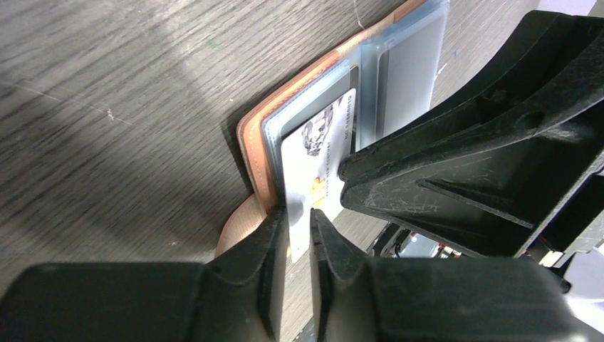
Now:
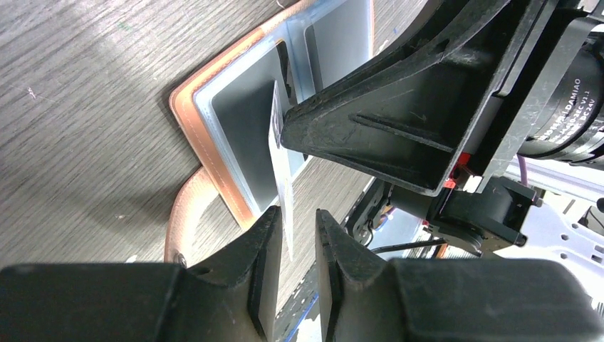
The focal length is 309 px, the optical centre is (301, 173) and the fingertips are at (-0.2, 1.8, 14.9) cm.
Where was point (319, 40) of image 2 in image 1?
[390, 72]
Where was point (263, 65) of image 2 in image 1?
[333, 93]
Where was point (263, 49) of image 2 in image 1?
[337, 75]
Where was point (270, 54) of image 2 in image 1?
[342, 81]
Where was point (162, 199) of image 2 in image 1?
[212, 228]
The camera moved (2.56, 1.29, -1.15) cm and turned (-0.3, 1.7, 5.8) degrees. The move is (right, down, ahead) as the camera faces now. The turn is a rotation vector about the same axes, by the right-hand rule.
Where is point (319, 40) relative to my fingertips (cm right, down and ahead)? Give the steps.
In image 1: (390, 72)
Lens distortion: small
With the camera's turn undone = (390, 72) rotated by (0.3, -1.7, -5.8) degrees = (370, 63)
Shift in x = 370 - 319 = 51 px
Pixels from centre = 370 - 301 = 69 px
Depth = (focal length * move right - pixels from centre * move ahead) / shift = (309 * 2.56 - 69 * (-1.15)) / 51 = (791.04 - (-79.35)) / 51 = 870.39 / 51 = 17.1 cm
Right of the camera = (x - centre x) * depth / focal length = (319 - 301) * 17.1 / 309 = 1.0 cm
Down from the camera = (y - centre y) * depth / focal length = (40 - 173) * 17.1 / 309 = -7.4 cm
Offset = (right, down, depth) - fingertips = (1.0, -7.4, 17.1) - (-0.2, 1.8, 14.9) = (1.2, -9.2, 2.2) cm
If I closed now, would that point be between the fingertips? no
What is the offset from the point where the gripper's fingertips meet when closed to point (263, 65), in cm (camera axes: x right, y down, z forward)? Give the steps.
In image 1: (333, 93)
Lens distortion: small
With the camera's turn undone = (333, 93) rotated by (0.3, -1.7, -5.8) degrees = (315, 89)
Shift in x = 315 - 263 = 52 px
Pixels from centre = 315 - 301 = 14 px
Depth = (focal length * move right - pixels from centre * move ahead) / shift = (309 * 2.56 - 14 * (-1.15)) / 52 = (791.04 - (-16.1)) / 52 = 807.14 / 52 = 15.5 cm
Right of the camera = (x - centre x) * depth / focal length = (263 - 301) * 15.5 / 309 = -1.9 cm
Down from the camera = (y - centre y) * depth / focal length = (65 - 173) * 15.5 / 309 = -5.4 cm
Offset = (right, down, depth) - fingertips = (-1.9, -5.4, 15.5) - (-0.2, 1.8, 14.9) = (-1.7, -7.2, 0.6) cm
If I closed now, would that point be between the fingertips? no
